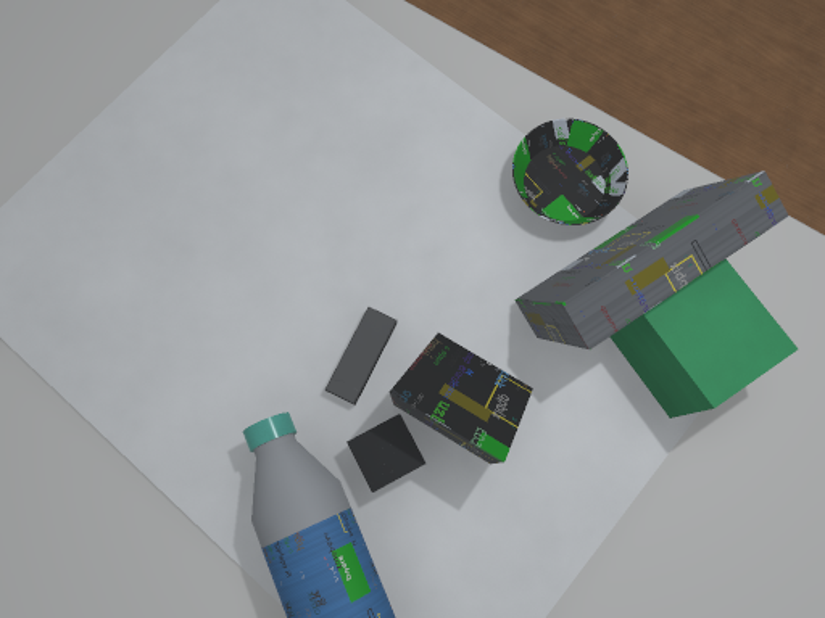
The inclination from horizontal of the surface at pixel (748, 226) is 19 deg.
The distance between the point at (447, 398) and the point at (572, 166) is 19.8cm.
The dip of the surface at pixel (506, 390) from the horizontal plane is 53 deg.
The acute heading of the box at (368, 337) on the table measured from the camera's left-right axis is 64 deg.
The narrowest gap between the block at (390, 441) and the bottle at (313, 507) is 1.4cm.
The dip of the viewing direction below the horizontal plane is 76 deg.
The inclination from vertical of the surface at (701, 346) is 90 deg.
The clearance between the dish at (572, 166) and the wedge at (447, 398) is 10.1cm.
